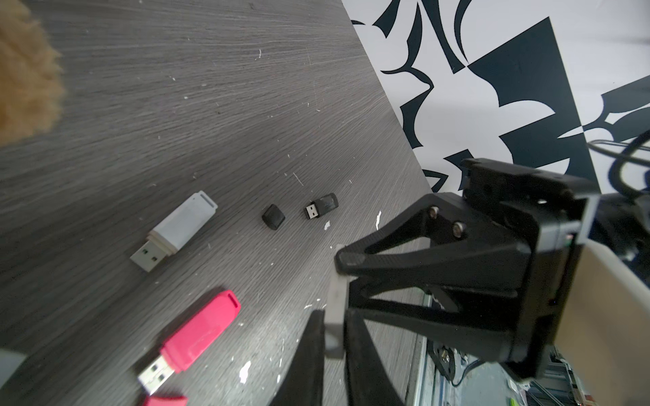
1. If a depth image from this camera shows near things brighter, would the grey usb drive at (x=339, y=285) appear darker than the small black usb drive at (x=322, y=207)?
no
2. Would the pink usb drive at (x=200, y=334) need a longer hook than the small black usb drive at (x=322, y=207) to pull it in to the camera?
no
3. Reading the photo row by row from the top, which of the pink usb drive at (x=200, y=334) or the white usb drive at (x=175, y=230) would you reach first?
the white usb drive
4. If the image is rotated 180 degrees, which side of the grey usb drive at (x=339, y=285) does the white usb drive at (x=175, y=230) end up on: left or right?
right
5. After rotating the picture a whole turn, is the small black usb drive at (x=322, y=207) on the right or left of the pink usb drive at (x=200, y=334)?
right
6. Which way should the gripper drift, right or left, to steer clear of the white usb drive at (x=175, y=230)?
right
